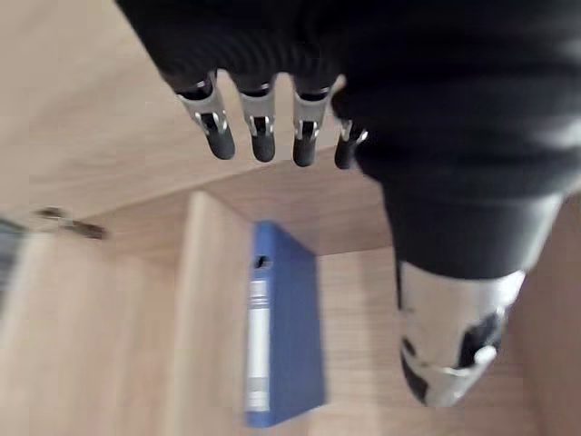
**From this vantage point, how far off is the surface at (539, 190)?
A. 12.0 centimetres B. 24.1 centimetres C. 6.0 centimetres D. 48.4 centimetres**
C. 6.0 centimetres

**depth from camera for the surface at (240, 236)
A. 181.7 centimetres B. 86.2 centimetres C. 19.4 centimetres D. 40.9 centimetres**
D. 40.9 centimetres

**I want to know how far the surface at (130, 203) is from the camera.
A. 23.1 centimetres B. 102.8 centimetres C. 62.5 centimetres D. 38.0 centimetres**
D. 38.0 centimetres

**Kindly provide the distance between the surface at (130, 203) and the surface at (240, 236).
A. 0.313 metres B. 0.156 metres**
B. 0.156 metres

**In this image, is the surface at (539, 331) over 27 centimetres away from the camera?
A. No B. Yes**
B. Yes

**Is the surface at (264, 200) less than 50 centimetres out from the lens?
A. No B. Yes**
B. Yes

